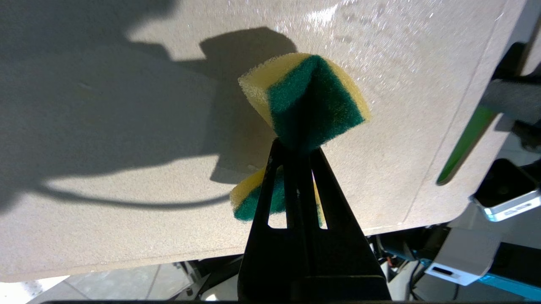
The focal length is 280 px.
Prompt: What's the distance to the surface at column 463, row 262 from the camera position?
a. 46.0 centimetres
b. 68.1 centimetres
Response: a

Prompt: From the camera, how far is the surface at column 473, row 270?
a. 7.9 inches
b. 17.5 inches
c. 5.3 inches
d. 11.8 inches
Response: b

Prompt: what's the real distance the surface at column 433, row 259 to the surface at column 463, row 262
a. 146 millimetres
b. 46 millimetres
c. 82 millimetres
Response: b

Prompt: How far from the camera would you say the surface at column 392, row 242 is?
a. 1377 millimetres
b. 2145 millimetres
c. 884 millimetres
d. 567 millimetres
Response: d

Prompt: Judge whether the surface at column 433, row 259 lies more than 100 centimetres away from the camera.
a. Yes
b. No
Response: b

